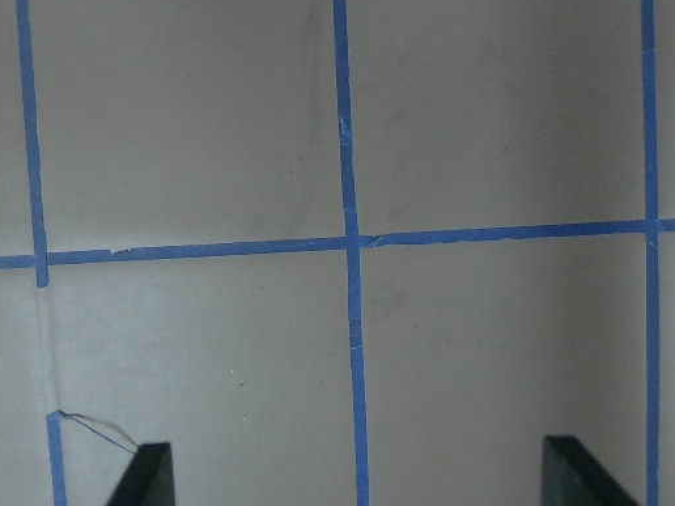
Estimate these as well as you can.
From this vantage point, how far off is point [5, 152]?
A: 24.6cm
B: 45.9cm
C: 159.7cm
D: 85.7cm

B

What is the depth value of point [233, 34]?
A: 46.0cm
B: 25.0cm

A

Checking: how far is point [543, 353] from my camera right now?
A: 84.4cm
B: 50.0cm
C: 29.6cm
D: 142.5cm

B

